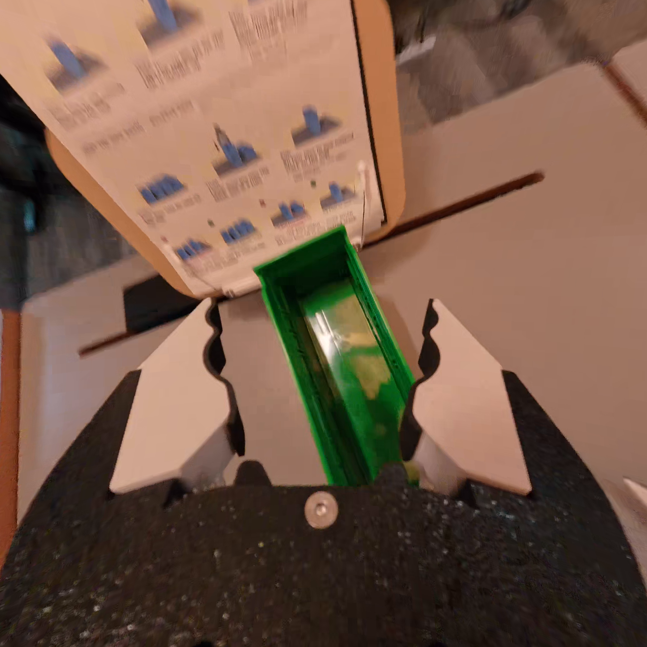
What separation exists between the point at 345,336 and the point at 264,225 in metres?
0.175

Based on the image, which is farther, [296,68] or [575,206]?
[575,206]

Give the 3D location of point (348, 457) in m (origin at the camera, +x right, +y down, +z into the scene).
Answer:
(0.028, 0.149, 0.303)

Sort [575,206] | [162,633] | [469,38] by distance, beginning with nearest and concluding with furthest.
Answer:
[162,633] → [575,206] → [469,38]

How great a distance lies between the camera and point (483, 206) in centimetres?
44.1

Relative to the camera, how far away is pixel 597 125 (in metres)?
0.428

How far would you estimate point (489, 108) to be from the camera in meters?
0.475

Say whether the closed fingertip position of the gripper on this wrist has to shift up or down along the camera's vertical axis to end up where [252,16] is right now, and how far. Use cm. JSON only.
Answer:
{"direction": "up", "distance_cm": 23.0}

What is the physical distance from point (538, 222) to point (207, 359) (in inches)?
20.50

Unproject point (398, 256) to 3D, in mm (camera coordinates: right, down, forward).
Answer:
(126, -112, 455)

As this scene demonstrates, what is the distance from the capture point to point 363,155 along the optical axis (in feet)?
0.985

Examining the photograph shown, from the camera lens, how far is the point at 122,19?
0.686 ft

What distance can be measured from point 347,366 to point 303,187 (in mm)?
224

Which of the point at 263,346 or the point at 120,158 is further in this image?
the point at 263,346

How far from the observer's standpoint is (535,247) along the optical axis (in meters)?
0.411

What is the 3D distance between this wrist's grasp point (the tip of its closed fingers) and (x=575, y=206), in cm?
48.7

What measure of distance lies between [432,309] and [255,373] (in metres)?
0.395

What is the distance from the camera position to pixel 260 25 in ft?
0.721

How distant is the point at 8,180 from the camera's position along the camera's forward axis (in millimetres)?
1699

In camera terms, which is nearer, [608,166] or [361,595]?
[361,595]

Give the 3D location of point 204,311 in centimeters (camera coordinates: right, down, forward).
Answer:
(-5.1, -0.5, 11.6)

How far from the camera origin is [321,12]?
0.219m

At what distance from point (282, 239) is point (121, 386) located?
0.303 meters

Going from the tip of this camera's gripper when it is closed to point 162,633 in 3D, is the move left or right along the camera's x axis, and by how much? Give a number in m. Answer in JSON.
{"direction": "left", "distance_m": 0.022}

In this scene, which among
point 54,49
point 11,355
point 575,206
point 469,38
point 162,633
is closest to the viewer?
point 162,633

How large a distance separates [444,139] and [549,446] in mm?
571

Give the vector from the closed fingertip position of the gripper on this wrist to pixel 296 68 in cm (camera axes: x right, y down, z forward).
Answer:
(-2.4, -21.2, 8.9)
